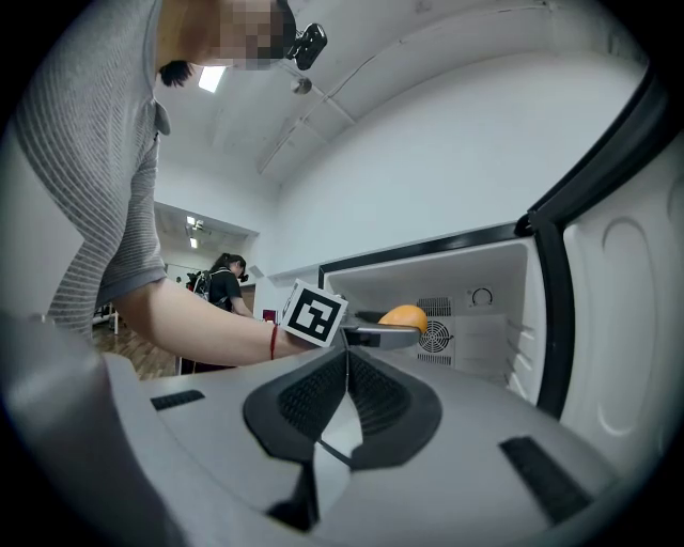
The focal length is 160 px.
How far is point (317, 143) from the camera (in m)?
1.816
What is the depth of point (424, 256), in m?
0.232
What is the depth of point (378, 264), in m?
0.288
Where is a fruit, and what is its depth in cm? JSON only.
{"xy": [403, 317], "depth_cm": 23.7}
